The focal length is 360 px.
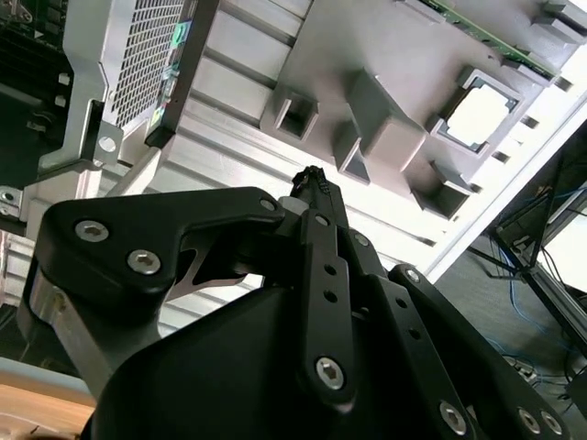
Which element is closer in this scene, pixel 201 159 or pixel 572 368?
pixel 201 159

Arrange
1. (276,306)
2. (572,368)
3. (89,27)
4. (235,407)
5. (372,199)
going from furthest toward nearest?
(572,368), (372,199), (89,27), (276,306), (235,407)

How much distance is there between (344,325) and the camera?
0.078 metres

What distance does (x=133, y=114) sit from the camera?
242mm

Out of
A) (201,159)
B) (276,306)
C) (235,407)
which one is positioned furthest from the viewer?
(201,159)

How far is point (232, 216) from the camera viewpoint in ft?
0.333

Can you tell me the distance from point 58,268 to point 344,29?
29.7 centimetres

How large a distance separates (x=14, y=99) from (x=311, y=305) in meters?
0.358

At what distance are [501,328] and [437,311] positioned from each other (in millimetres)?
1921

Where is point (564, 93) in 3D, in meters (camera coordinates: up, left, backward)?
(0.114, -0.251, -0.331)

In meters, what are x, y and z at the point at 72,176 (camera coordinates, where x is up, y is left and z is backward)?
(0.022, 0.120, -0.197)

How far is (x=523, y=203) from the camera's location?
1.316 m

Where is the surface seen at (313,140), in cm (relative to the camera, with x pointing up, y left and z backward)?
(7.4, -2.0, -35.3)

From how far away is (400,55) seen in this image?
31.0 cm

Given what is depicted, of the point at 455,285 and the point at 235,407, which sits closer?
the point at 235,407

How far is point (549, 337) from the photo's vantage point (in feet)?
5.717

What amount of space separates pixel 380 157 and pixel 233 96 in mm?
180

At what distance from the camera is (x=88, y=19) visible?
152 millimetres

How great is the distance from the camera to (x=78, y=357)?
7.3 cm

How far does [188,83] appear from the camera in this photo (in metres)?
0.313

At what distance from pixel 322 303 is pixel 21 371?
99.6 centimetres

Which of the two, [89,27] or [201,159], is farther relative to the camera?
[201,159]

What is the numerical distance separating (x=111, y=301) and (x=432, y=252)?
415mm
